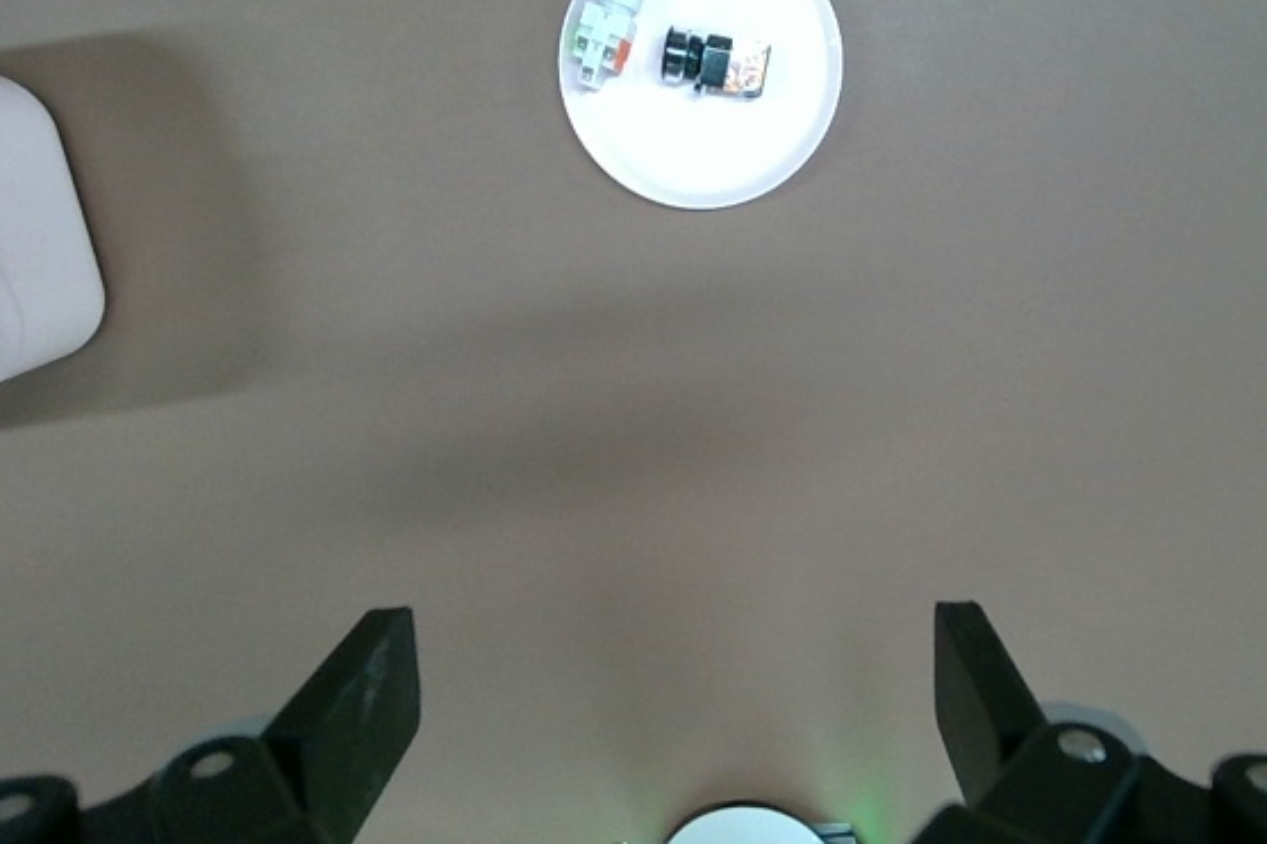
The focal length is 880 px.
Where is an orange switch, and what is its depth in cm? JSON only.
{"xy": [713, 62], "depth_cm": 57.2}
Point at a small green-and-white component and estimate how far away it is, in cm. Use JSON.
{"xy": [606, 26], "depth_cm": 55.1}
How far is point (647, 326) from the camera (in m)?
0.623
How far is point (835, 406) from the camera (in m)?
0.630
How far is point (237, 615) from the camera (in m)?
0.673
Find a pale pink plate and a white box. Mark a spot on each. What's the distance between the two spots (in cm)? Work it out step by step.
Pale pink plate: pixel (706, 169), depth: about 59.8 cm
White box: pixel (35, 265), depth: about 54.9 cm
Offset across the image: about 42.6 cm
Depth offset = 59.8 - 54.9 = 4.9 cm
Total distance = sqrt(offset across the image^2 + depth offset^2) = sqrt(42.6^2 + 4.9^2) = 42.9 cm
